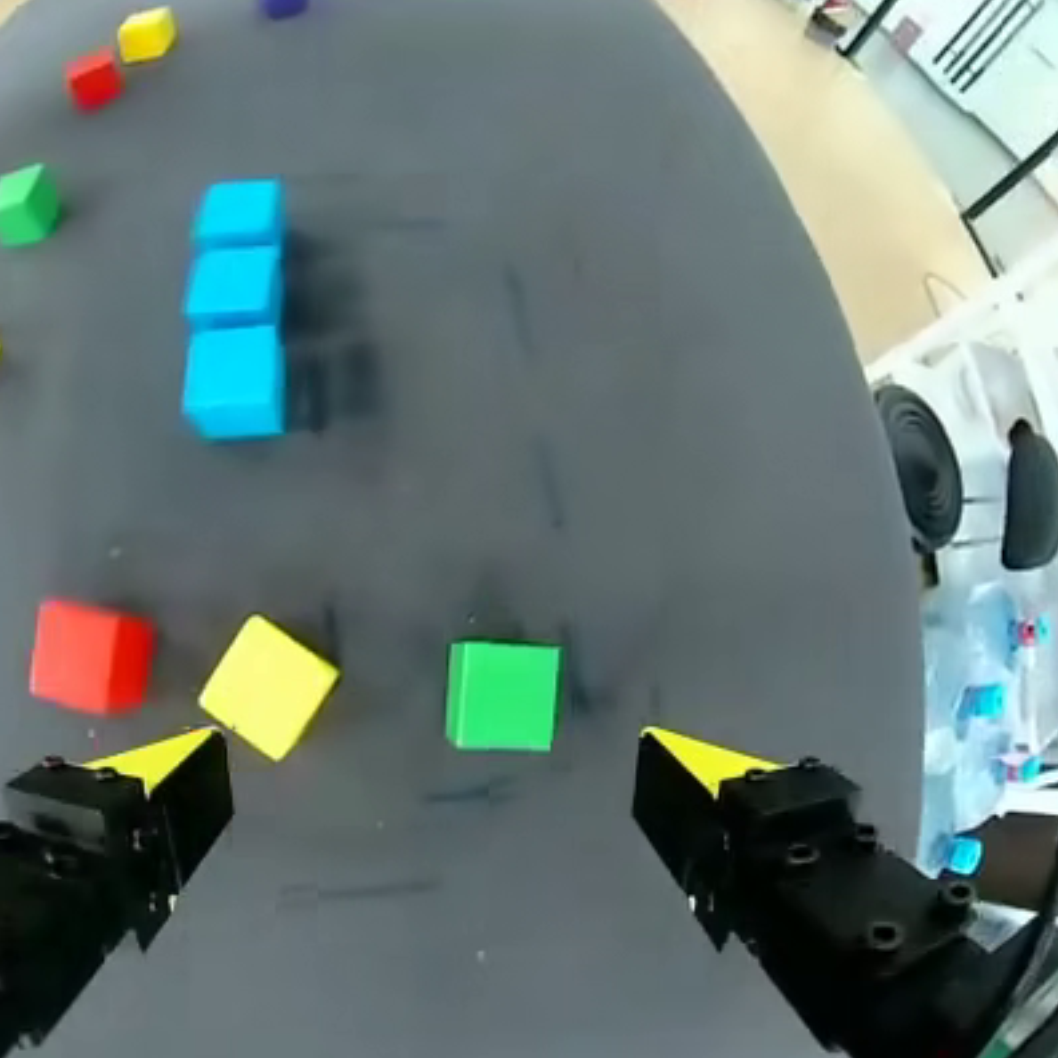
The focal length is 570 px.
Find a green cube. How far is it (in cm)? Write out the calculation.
Position in the image: (503, 693)
Edge pixels: (499, 753), (506, 643)
Apparent size = √((506 - 499)² + (753 - 643)²) = 110 px
True size ≈ 3.3 cm
Depth = focal length · true size / apparent size = 570 · 3.3 / 110 = 17.1 cm
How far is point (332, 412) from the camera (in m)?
0.204
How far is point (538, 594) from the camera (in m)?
0.201
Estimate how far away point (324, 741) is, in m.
0.180
